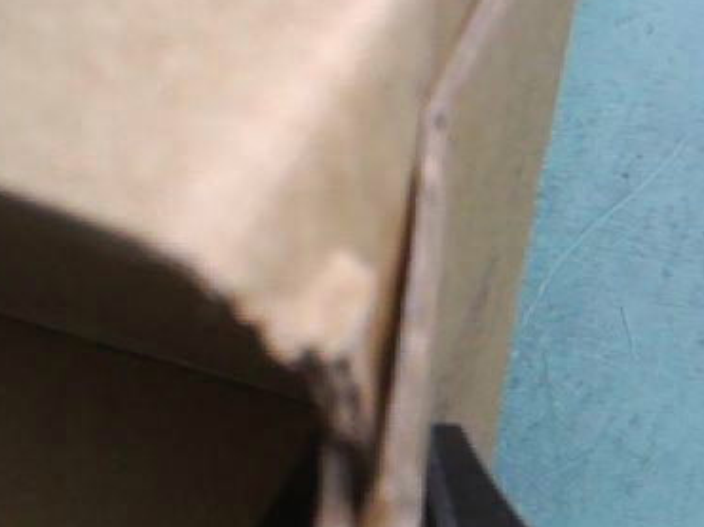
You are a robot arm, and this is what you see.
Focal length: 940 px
the spot at column 581, row 141 camera range (centimeters):
30.9
less depth (the spot at column 604, row 514 vs the spot at column 672, row 23):
spot at column 604, row 514
the spot at column 568, row 190 depth from viewpoint (centimeters):
29.8
the spot at column 334, row 499 or the spot at column 642, row 27 farther away:
spot at column 642, row 27
